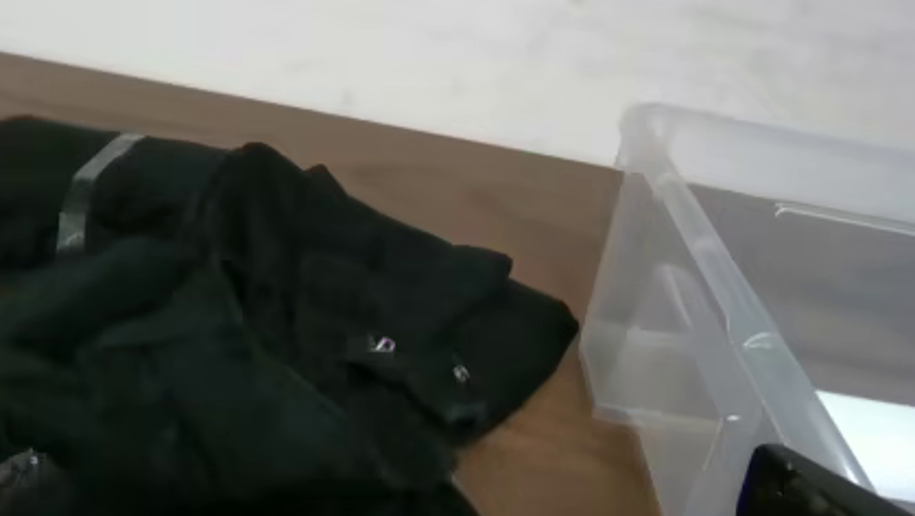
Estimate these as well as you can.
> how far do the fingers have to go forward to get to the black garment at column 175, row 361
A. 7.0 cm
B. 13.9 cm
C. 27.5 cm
B. 13.9 cm
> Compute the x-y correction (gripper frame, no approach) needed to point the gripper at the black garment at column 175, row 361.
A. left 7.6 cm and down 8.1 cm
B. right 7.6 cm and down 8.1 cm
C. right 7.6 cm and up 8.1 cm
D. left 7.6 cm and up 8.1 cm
A. left 7.6 cm and down 8.1 cm
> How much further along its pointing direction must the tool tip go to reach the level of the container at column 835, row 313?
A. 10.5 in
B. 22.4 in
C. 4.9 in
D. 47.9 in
A. 10.5 in
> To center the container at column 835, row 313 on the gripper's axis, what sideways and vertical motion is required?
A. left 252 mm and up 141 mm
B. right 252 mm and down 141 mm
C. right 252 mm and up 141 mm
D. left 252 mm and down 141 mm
B. right 252 mm and down 141 mm
